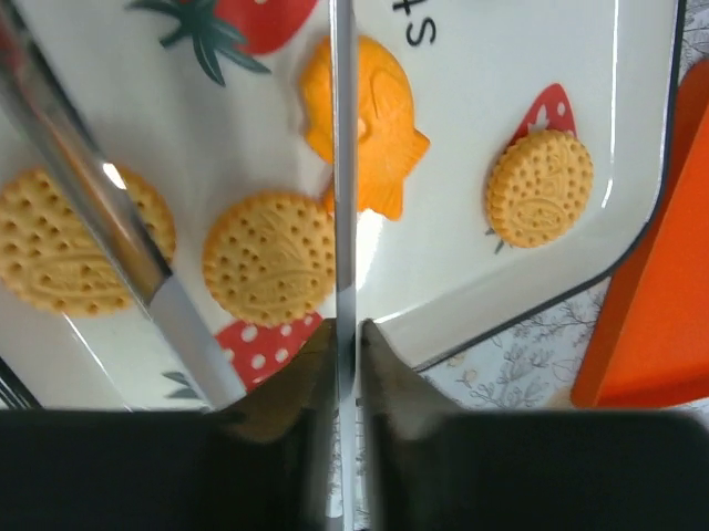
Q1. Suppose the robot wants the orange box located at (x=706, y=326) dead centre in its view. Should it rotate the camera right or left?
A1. right

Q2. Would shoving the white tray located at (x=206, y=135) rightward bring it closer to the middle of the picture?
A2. yes

